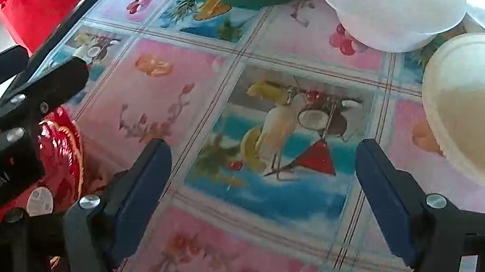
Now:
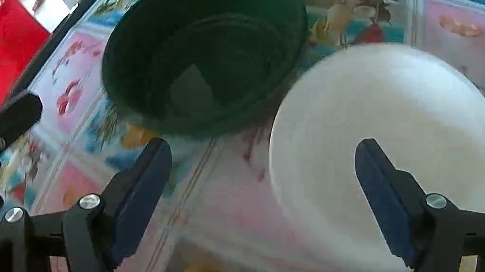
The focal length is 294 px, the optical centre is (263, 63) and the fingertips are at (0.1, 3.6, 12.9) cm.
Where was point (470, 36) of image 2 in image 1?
out of view
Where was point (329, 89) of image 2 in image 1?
out of view
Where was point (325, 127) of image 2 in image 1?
out of view
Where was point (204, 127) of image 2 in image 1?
out of view
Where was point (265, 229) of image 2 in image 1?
[313, 52]
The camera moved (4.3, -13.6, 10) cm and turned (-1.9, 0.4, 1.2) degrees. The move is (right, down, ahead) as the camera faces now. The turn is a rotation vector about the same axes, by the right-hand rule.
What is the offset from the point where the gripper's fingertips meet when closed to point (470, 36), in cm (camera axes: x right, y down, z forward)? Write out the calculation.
Same point in image 1: out of view, so can't triangulate
Depth: about 25.1 cm
Right of the camera: about 21.7 cm
Down from the camera: about -2.9 cm
From the fingertips = (right, down, depth) - fingertips = (21.7, -2.9, 25.1) - (0.1, 3.6, 12.9) = (21.6, -6.5, 12.2) cm
Between the fingers? no
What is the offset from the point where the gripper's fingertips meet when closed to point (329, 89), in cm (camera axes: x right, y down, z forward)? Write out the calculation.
Same point in image 1: out of view, so can't triangulate
Depth: about 19.4 cm
Right of the camera = (x - centre x) * depth / focal length = (329 - 263) * 19.4 / 294 = 4.4 cm
Down from the camera = (y - centre y) * depth / focal length = (89 - 63) * 19.4 / 294 = 1.7 cm
From the fingertips = (right, down, depth) - fingertips = (4.4, 1.7, 19.4) - (0.1, 3.6, 12.9) = (4.3, -1.9, 6.5) cm
Between the fingers? no
